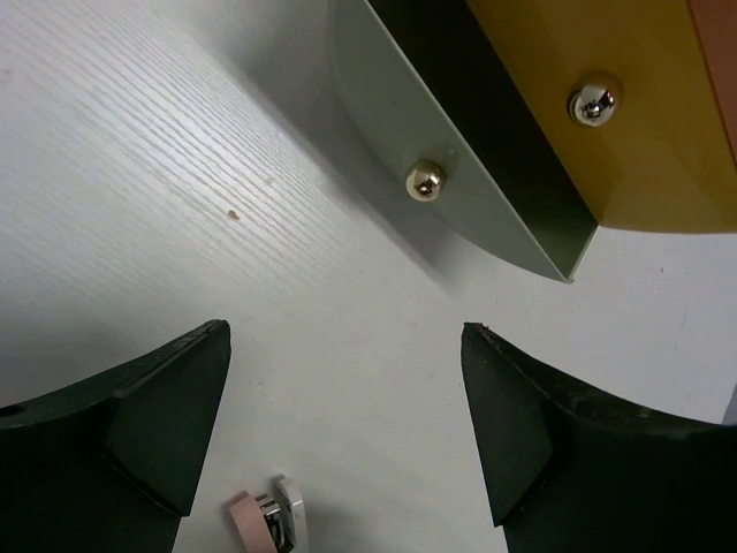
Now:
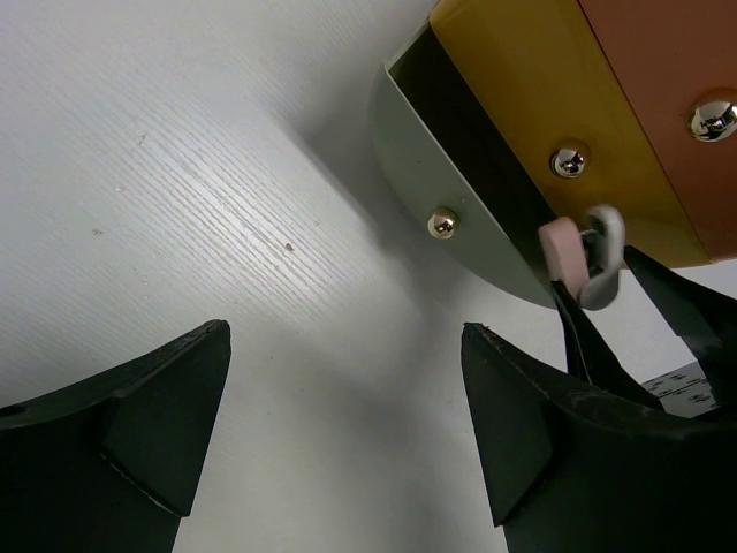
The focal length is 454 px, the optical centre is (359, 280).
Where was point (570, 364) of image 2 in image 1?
moved
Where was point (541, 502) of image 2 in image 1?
on the gripper
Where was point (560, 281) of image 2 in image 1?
moved
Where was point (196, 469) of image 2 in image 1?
on the gripper
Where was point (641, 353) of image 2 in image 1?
[630, 302]
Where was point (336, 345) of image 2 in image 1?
[299, 328]
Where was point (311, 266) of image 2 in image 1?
[263, 237]
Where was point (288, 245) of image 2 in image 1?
[232, 213]
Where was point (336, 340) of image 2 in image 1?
[299, 322]
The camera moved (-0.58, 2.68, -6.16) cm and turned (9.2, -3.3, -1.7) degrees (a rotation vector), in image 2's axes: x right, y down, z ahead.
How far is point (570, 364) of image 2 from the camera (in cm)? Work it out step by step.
In image 1: it moved, so can't triangulate
Depth by eye ≈ 28.6 cm
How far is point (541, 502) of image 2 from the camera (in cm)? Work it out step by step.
In image 1: it moves with the camera, so can't triangulate
Depth by eye ≈ 8.4 cm
